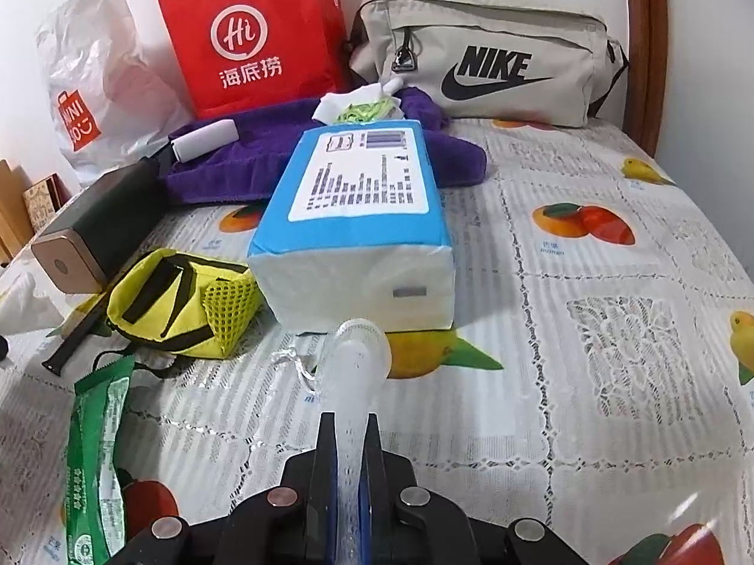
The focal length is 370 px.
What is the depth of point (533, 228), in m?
0.226
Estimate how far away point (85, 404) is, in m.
0.164
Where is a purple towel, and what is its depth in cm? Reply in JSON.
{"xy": [245, 170], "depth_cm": 28.4}
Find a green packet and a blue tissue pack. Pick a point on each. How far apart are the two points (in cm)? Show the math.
Green packet: pixel (92, 497), depth ~ 12.8 cm
Blue tissue pack: pixel (351, 237), depth ~ 14.9 cm
Gap in the image plane ~ 16.7 cm
Depth gap = 14.9 - 12.8 = 2.1 cm
Distance = sqrt(gap in the image plane**2 + depth gap**2) = sqrt(16.7**2 + 2.1**2) = 16.8 cm
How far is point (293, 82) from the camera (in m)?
0.411
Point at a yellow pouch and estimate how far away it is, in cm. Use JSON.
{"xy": [208, 310], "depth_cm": 18.1}
